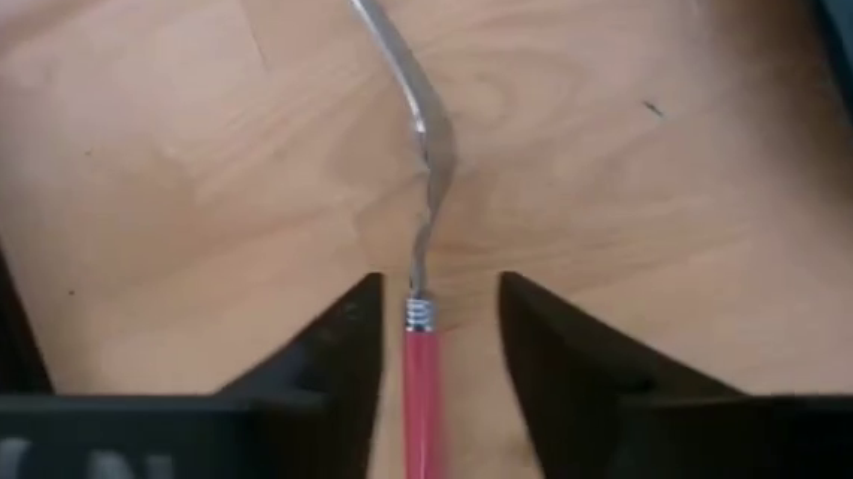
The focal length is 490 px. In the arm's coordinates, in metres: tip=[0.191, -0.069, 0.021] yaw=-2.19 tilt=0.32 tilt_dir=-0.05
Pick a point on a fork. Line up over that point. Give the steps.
Fork: pixel (422, 317)
Where the gripper would land: (449, 265)
Gap right in the image: about -0.008 m
Gap up in the image: about -0.015 m
Image right, in the arm's axes = (cos(yaw), sin(yaw)) = (cos(-2.19), sin(-2.19)) = (-0.580, -0.814)
Image up, in the arm's axes = (-sin(yaw), cos(yaw)) = (0.814, -0.580)
Move = gap right * image right + gap up * image up = -0.008 * (-0.580, -0.814) + (-0.015) * (0.814, -0.580) = (-0.008, 0.015) m
New position = tip + move = (0.191, -0.069) + (-0.008, 0.015) = (0.183, -0.054) m
Length of the move = sqrt((-0.008)^2 + 0.015^2) = 0.017 m
Lined up already (within 0.02 m)? 0.017 < 0.02, so yes
